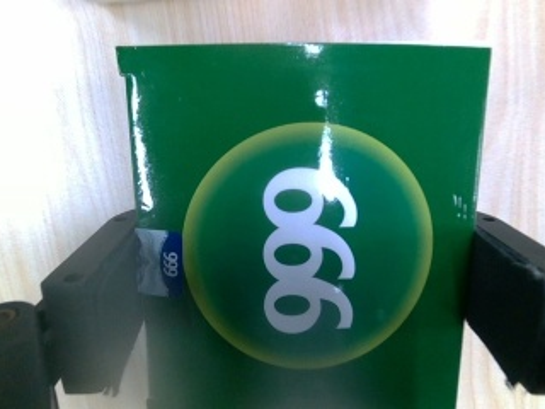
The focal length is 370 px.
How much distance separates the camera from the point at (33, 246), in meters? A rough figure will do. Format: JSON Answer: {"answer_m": 0.18}
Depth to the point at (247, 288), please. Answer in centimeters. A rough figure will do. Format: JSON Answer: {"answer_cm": 8}
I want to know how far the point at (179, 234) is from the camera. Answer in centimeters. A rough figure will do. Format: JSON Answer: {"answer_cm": 8}
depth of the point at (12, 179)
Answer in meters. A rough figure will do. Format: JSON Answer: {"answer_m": 0.17}
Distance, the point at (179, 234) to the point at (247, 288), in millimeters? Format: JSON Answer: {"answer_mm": 19}
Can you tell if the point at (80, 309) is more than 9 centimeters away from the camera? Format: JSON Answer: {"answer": false}
